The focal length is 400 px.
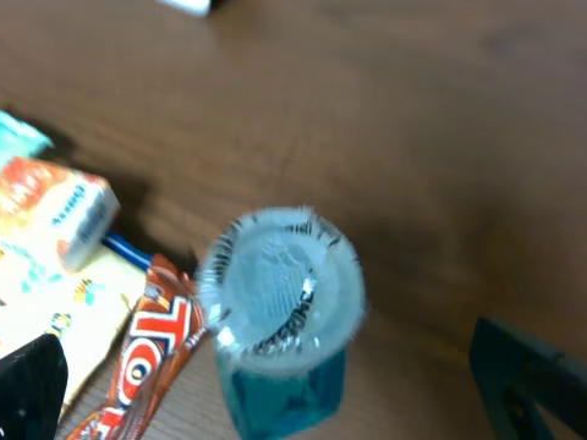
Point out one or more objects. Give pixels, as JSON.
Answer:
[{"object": "teal container", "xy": [284, 320]}]

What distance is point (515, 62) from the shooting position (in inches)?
12.64

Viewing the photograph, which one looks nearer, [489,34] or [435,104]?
[435,104]

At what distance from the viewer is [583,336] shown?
248 millimetres

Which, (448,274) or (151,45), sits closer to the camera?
(448,274)

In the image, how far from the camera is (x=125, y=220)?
257mm

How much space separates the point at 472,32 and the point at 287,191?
0.207m

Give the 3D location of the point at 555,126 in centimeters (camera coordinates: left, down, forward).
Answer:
(-18.8, -6.7, 30.1)

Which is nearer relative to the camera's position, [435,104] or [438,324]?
[438,324]

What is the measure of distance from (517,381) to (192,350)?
18.0 centimetres

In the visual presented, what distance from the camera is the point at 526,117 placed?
30.3cm

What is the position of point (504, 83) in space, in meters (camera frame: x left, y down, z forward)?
(-0.159, -0.103, 0.313)

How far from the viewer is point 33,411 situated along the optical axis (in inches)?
2.88

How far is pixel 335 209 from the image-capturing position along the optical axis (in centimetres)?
26.8

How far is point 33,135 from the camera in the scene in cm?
24.9

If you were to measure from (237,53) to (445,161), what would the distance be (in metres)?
0.178

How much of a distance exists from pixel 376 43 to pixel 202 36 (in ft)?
0.461

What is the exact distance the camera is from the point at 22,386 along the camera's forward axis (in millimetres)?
70
